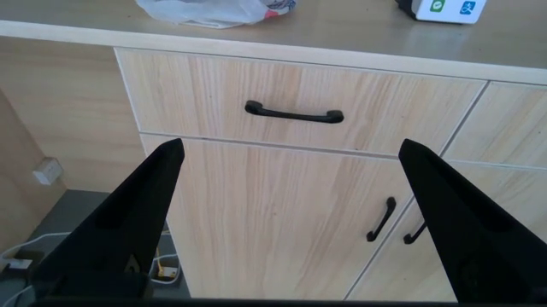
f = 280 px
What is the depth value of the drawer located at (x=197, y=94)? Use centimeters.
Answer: 36.5 centimeters
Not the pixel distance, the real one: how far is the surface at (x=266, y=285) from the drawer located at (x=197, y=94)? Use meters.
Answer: 0.596 meters
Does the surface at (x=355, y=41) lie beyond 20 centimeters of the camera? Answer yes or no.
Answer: yes
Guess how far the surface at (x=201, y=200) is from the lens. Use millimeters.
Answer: 533 millimeters
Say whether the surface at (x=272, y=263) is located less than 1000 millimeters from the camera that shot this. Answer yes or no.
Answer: yes
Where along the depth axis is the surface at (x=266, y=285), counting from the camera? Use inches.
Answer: 30.1 inches
